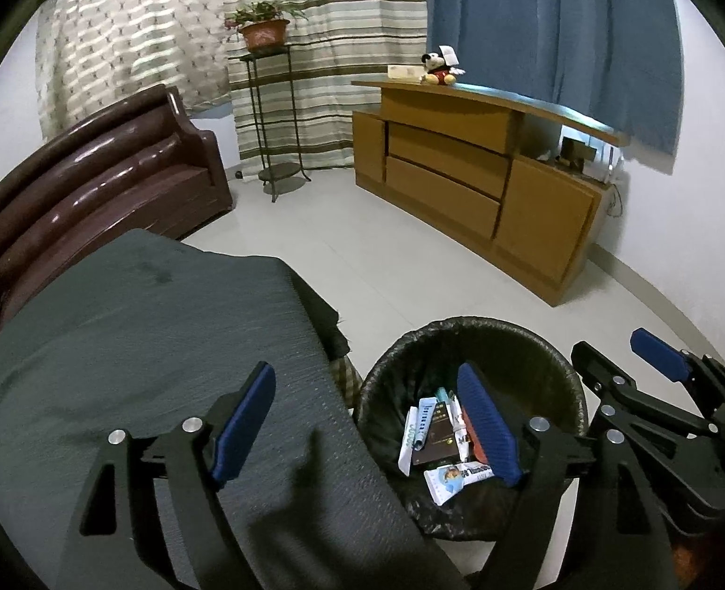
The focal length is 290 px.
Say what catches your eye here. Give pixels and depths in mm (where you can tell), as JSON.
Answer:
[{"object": "white tube", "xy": [454, 477], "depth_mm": 254}, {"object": "black liner", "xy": [550, 350], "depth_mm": 272}, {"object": "grey cloth", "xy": [155, 341], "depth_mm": 196}, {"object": "metal plant stand", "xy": [279, 171], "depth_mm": 1698}, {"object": "brown leather sofa", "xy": [99, 176]}, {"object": "wooden cabinet", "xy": [484, 176], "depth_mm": 956}]

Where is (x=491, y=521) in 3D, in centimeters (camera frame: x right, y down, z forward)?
(11.2, 20.0, 17.8)

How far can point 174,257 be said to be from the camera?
34.0 centimetres

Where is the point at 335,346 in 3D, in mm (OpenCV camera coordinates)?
(-35, 67, 369)

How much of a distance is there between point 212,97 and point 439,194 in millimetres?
1774

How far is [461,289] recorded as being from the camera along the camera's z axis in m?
1.061

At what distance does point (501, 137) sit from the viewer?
0.779 m

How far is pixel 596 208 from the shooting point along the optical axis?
25.39 inches

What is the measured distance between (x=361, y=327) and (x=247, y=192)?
143.6 centimetres

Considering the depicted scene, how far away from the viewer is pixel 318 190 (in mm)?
1745

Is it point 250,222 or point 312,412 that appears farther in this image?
point 250,222

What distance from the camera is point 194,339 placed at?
0.650 ft

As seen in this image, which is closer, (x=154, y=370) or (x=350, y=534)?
(x=350, y=534)

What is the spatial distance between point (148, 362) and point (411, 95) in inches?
49.09

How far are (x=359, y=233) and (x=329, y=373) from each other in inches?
48.62

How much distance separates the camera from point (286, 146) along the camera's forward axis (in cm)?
176.9

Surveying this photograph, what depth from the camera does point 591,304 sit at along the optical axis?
3.105 feet

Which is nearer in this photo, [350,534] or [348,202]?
[350,534]
